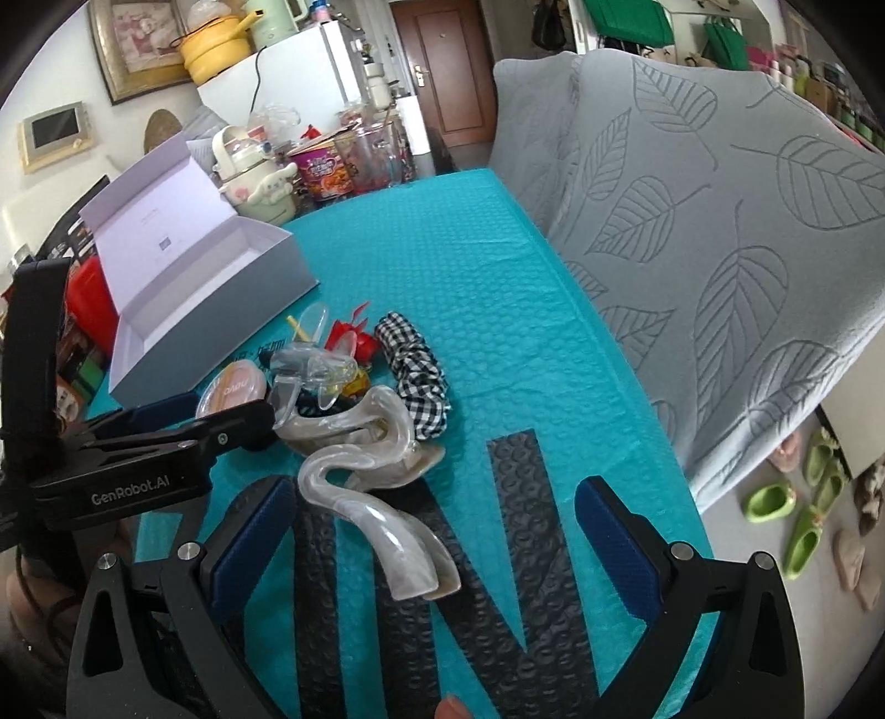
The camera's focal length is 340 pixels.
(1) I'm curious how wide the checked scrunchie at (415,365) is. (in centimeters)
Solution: 2.2 centimeters
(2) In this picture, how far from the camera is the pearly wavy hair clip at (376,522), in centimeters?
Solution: 11.5 centimeters
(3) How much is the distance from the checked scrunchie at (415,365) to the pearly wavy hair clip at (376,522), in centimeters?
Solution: 7.7 centimeters
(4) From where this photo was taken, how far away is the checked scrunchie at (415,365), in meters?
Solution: 0.163 meters
